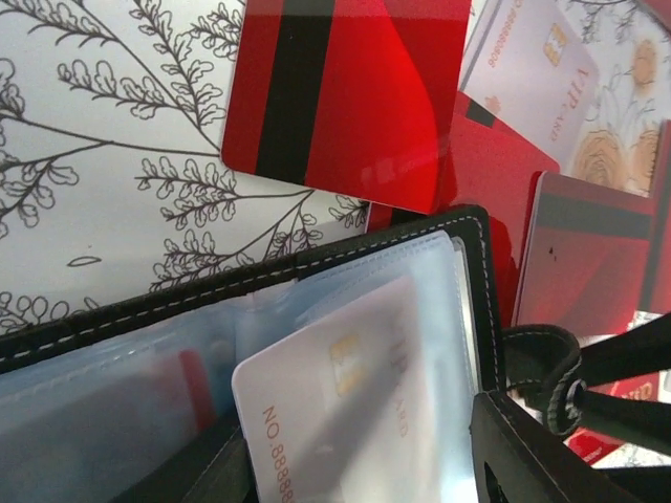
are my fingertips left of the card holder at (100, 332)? nope
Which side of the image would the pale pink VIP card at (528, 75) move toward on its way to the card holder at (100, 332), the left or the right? left
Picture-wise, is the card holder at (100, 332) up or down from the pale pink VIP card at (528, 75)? down
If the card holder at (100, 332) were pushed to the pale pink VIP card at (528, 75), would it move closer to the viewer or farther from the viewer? farther
